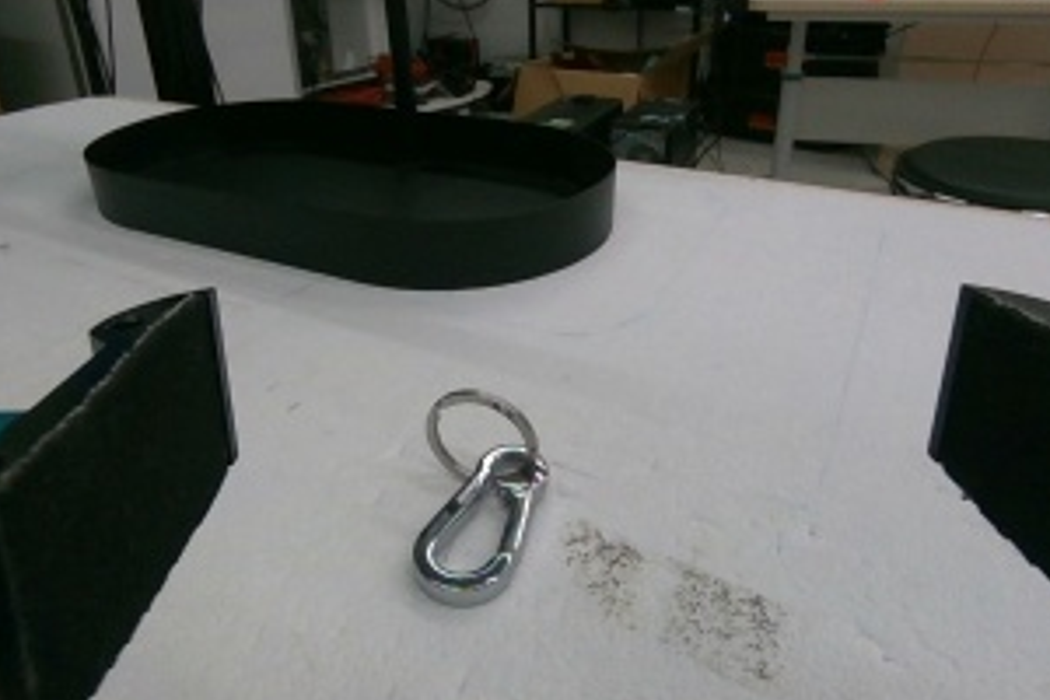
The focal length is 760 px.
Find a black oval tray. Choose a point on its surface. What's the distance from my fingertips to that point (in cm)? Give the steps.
Where the fingertips would meet: pixel (560, 333), depth ≈ 11.2 cm
Black oval tray: pixel (390, 197), depth ≈ 40.9 cm
Forward = object depth − fingertip depth = 40.9 − 11.2 = 29.7 cm
Right of the fingertips ≈ -6.8 cm
Down from the fingertips ≈ -5.6 cm
Straight-line distance = √(forward² + right² + down²) = √(29.7² + (-6.8)² + (-5.6)²) = 31.0 cm
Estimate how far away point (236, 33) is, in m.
1.989
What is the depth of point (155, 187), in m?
0.354
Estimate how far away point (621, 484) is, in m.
0.197
